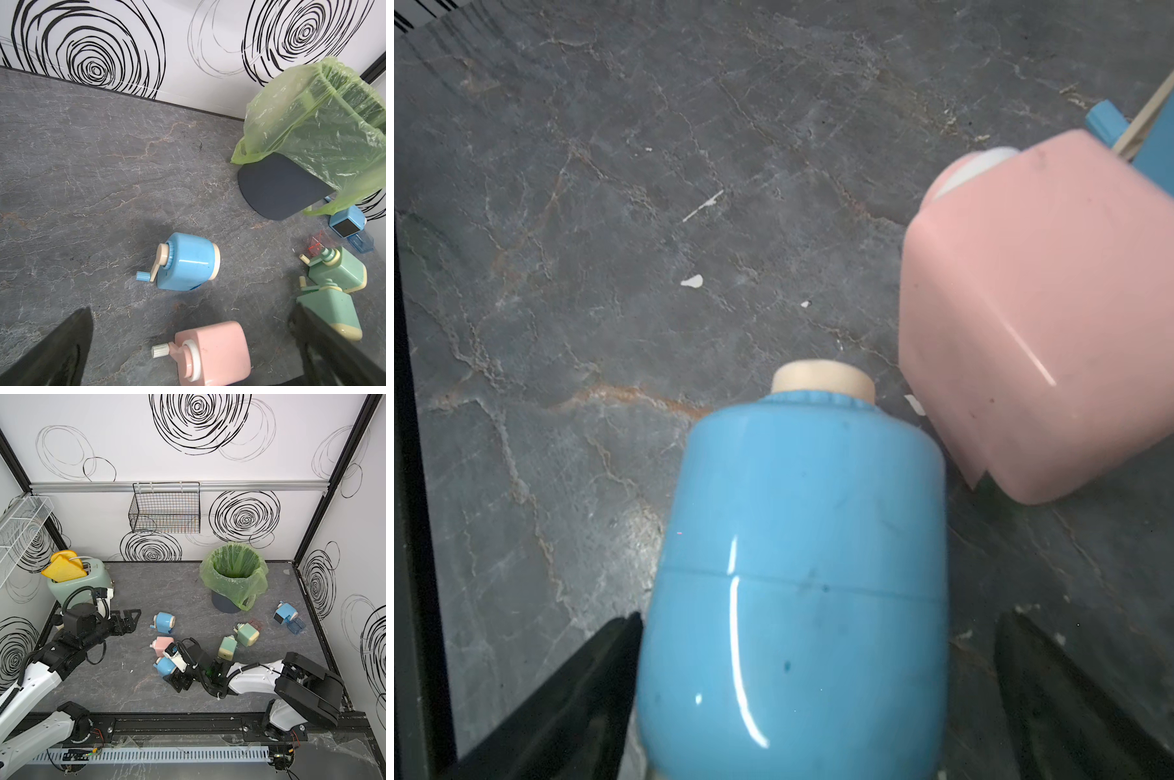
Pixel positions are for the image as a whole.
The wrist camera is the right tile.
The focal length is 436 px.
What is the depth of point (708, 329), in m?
0.192
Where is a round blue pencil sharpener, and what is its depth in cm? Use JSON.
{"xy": [796, 539], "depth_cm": 6.8}
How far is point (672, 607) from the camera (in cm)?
7.1
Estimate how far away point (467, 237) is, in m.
0.240
